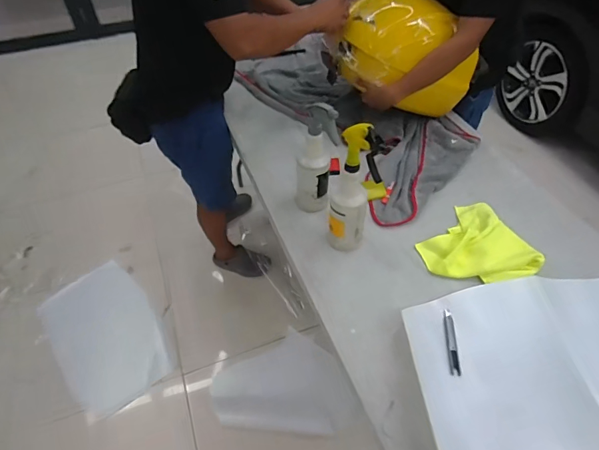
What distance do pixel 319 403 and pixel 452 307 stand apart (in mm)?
800

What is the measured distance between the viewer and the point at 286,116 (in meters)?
1.370

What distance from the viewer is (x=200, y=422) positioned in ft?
4.760

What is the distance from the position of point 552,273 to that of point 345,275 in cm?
59.2

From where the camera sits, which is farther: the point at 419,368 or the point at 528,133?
the point at 528,133

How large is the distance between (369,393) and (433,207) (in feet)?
1.772

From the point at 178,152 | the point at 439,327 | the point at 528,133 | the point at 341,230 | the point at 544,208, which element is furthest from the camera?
the point at 528,133

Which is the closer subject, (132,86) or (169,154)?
(132,86)

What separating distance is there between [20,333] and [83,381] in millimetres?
337

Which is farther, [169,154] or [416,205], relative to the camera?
[169,154]

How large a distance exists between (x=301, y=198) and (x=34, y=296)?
144.2cm

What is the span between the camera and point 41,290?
184.1 cm

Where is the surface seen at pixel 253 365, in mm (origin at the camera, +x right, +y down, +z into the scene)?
(-178, 546, 1589)

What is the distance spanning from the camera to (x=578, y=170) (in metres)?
2.277

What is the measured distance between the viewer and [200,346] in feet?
5.300

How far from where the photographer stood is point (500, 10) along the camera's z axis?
107.7 cm

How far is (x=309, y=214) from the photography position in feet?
3.443

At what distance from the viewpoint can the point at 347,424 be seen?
1357mm

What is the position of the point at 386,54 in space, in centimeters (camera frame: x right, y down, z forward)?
(24.3, -47.7, 113.9)

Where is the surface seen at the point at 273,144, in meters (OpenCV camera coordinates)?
(-0.080, -0.254, 1.278)

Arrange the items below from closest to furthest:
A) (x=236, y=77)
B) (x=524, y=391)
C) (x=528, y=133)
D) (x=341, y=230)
(x=524, y=391)
(x=341, y=230)
(x=236, y=77)
(x=528, y=133)

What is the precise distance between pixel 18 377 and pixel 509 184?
1.891 m

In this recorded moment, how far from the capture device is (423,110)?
129.9cm
